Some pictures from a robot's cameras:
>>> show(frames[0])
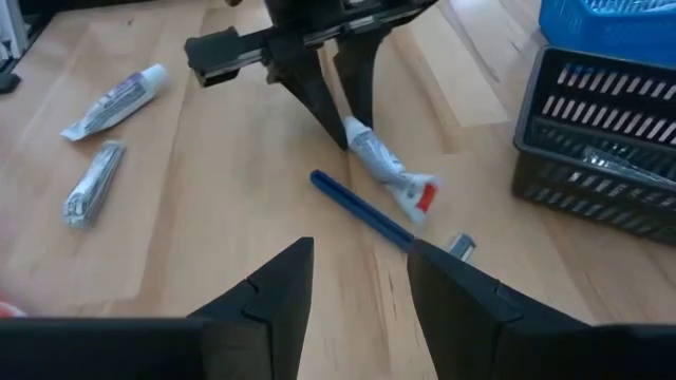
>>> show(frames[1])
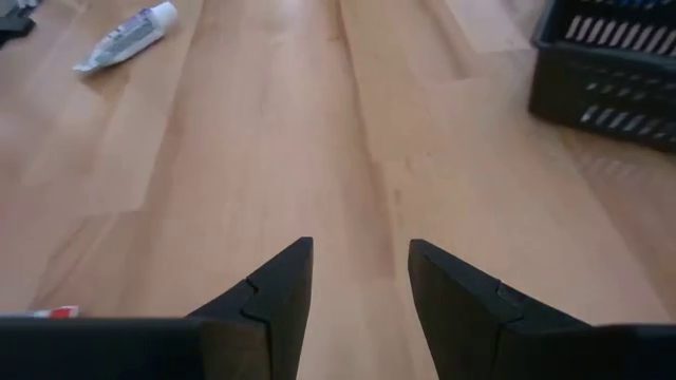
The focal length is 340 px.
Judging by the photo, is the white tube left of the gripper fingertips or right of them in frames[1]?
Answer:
left
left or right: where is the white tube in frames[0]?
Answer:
left
